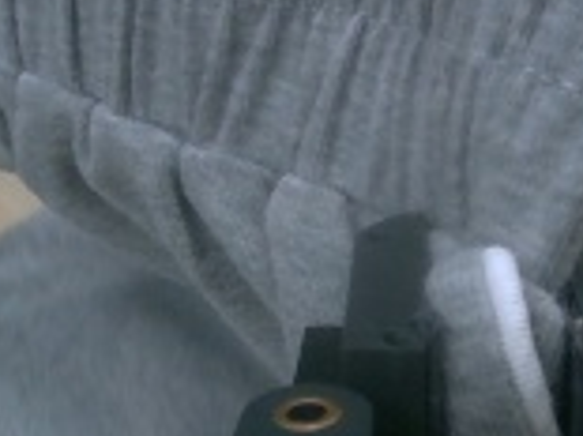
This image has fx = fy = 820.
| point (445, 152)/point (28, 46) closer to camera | Point (445, 152). |
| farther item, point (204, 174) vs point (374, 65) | Point (204, 174). |
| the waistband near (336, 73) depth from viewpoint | 11 cm. |
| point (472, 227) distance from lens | 10 cm. |
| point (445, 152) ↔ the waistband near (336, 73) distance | 2 cm. |
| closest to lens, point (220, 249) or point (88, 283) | Point (220, 249). |
